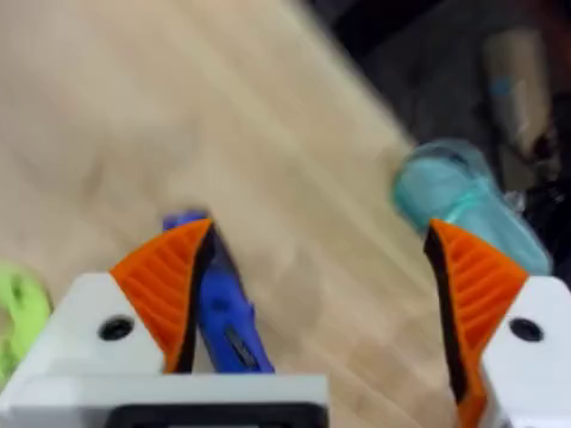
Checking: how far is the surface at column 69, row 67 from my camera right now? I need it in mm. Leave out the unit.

405

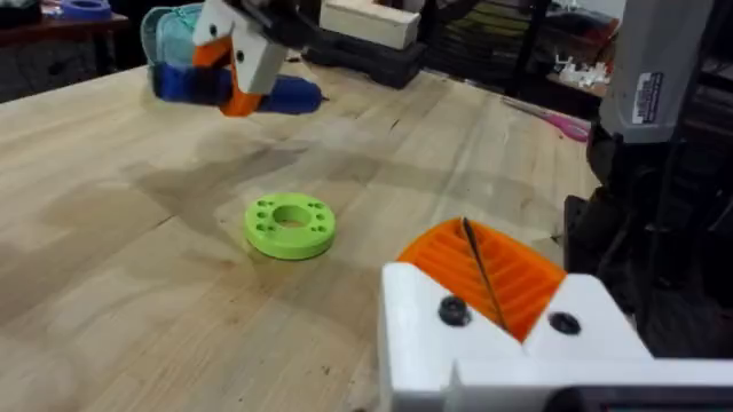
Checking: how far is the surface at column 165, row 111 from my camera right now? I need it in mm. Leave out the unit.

590

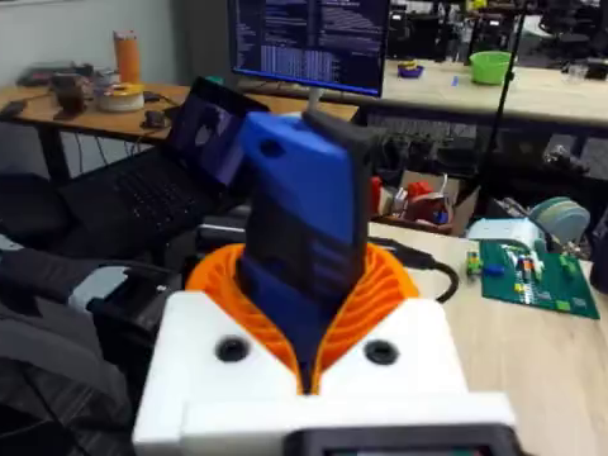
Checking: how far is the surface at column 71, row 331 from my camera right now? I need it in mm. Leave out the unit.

406

